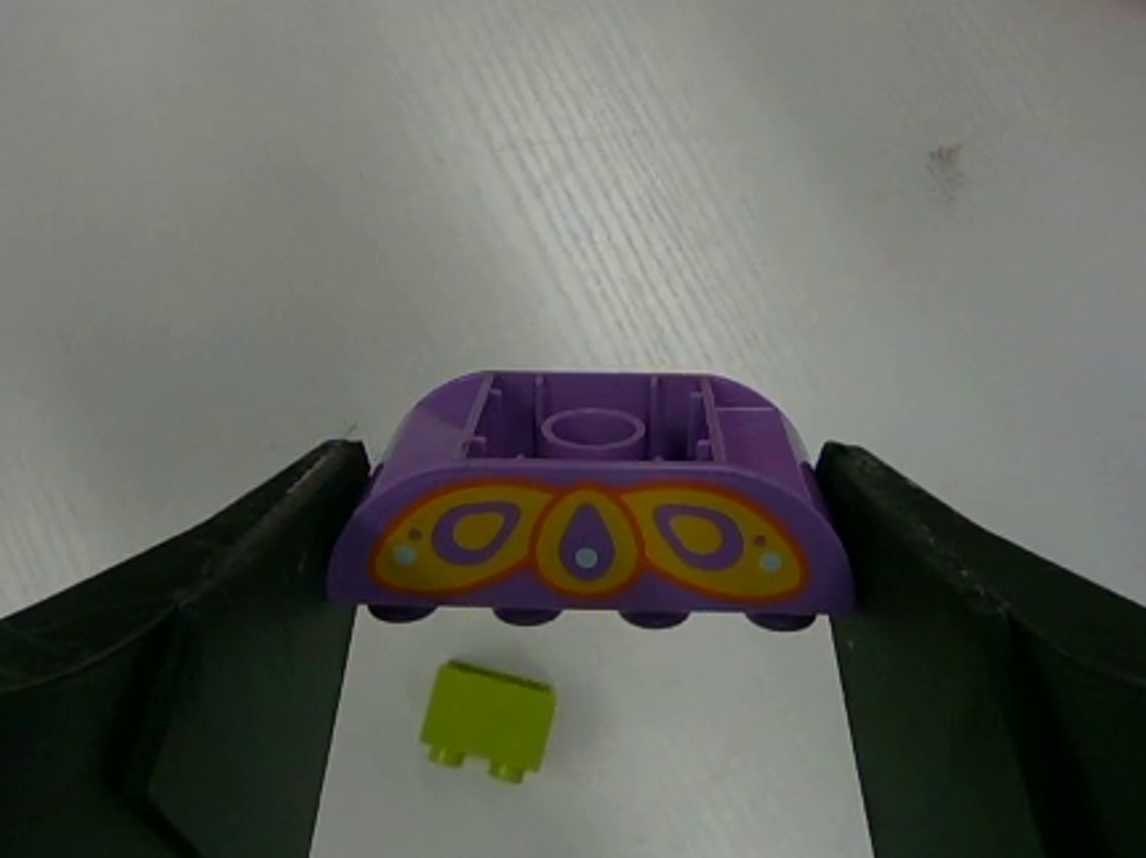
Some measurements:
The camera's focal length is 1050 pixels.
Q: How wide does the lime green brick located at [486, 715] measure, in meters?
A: Approximately 0.021 meters.
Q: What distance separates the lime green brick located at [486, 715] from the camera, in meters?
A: Approximately 0.265 meters.
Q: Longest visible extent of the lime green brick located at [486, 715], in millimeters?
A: Approximately 32 millimeters.
